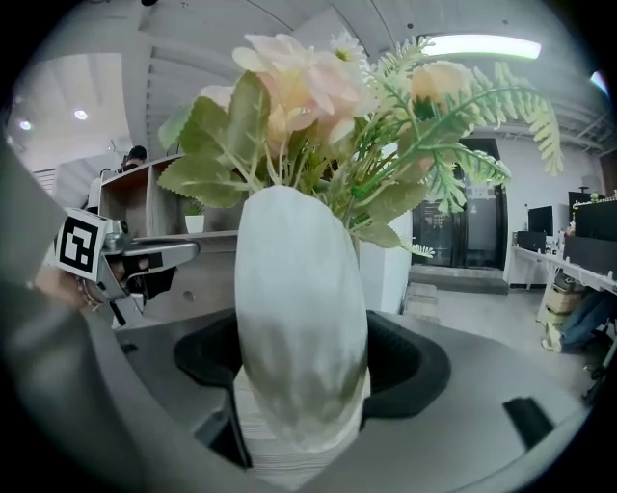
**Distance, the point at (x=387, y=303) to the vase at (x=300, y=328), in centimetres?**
66.5 cm

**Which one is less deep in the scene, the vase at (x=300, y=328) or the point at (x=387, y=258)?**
the vase at (x=300, y=328)

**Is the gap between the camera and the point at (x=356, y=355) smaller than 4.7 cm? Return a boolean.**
false

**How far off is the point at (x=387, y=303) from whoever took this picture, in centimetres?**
58.2 cm

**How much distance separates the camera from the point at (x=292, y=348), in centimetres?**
6.7 cm

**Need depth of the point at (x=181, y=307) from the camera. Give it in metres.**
0.415 m

